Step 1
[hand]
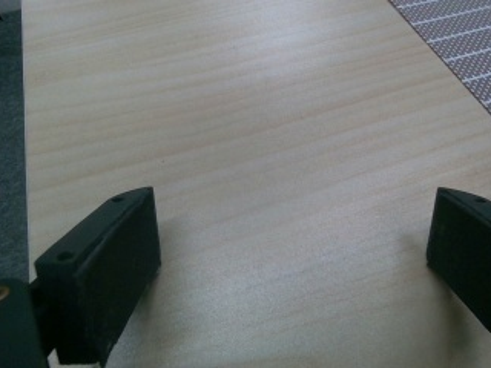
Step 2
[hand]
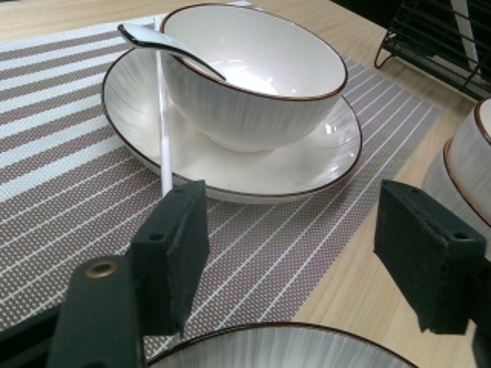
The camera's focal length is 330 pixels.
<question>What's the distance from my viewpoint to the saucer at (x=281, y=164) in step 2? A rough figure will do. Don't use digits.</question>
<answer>nine inches</answer>
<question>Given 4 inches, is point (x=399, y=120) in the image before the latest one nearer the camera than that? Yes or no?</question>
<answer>no</answer>
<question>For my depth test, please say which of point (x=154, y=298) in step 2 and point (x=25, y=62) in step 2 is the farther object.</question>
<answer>point (x=25, y=62) in step 2</answer>
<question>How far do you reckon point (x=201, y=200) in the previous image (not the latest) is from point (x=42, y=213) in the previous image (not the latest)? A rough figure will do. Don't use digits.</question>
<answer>two inches</answer>
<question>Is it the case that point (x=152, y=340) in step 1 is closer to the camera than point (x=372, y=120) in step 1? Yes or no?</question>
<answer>yes</answer>
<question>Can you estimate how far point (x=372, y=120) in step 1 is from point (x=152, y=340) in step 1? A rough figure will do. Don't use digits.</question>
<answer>four inches</answer>
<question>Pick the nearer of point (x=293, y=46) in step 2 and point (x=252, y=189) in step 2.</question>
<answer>point (x=252, y=189) in step 2</answer>
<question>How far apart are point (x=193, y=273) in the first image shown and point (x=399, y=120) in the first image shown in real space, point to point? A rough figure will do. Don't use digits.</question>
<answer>four inches</answer>
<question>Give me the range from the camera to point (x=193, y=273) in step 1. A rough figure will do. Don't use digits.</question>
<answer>four inches</answer>
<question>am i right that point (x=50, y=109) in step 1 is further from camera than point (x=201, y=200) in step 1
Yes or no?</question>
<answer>yes</answer>
